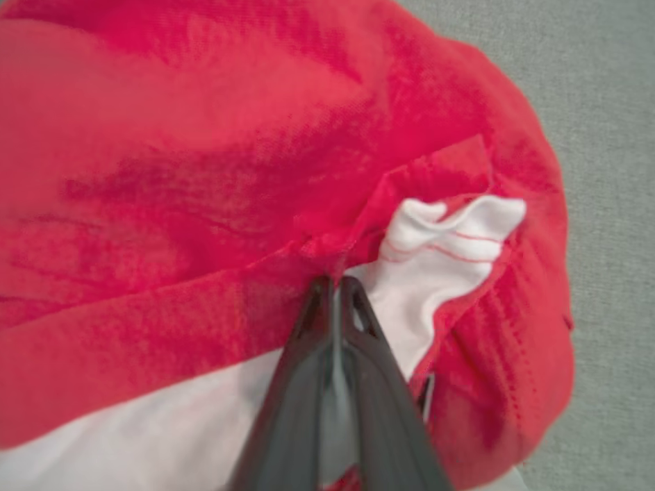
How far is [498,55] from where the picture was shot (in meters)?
0.17

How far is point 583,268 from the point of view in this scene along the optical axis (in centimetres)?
14.0

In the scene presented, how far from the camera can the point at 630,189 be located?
0.15m

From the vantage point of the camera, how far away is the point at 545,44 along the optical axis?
0.553ft

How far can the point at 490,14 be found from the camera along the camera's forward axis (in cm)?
17.3

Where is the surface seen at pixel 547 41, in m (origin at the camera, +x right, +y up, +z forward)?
(0.117, 0.108, 0.169)

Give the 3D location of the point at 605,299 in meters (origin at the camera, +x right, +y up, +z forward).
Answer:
(0.118, -0.023, 0.138)

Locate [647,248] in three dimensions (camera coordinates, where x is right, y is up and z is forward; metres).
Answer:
(0.144, -0.001, 0.142)

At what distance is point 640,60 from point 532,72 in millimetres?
69

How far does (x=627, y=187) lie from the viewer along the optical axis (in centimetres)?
14.9

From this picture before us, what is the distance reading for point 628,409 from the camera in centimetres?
13.0

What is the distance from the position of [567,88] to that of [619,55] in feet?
0.15

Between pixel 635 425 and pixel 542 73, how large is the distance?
0.541 ft

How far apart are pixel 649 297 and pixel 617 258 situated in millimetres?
21

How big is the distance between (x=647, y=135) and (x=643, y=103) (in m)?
0.02

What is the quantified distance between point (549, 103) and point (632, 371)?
0.13 m

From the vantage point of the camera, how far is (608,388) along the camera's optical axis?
0.13 m

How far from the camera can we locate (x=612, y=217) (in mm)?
145
